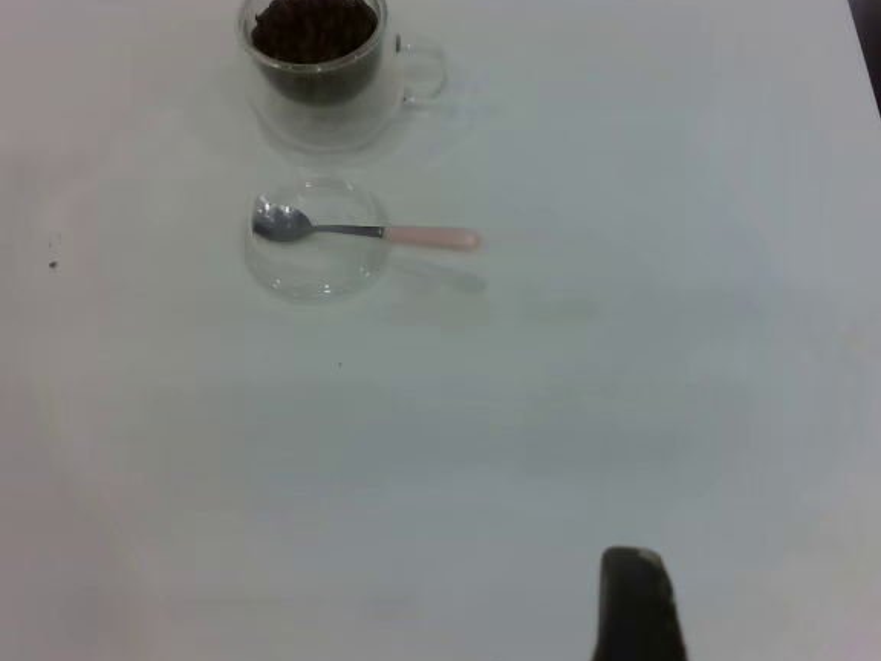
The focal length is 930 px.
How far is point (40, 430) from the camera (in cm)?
49.8
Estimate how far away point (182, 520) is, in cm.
47.4
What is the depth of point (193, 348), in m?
0.521
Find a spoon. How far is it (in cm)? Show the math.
Location: (280, 224)
Opposite edges: (252, 219), (475, 249)
Span in pixels = √((475 - 252)² + (249 - 219)²) = 225 px
Actual span ≈ 13.5 cm
Depth = focal length · actual span / span in pixels = 930 · 13.5 / 225 = 55.8 cm
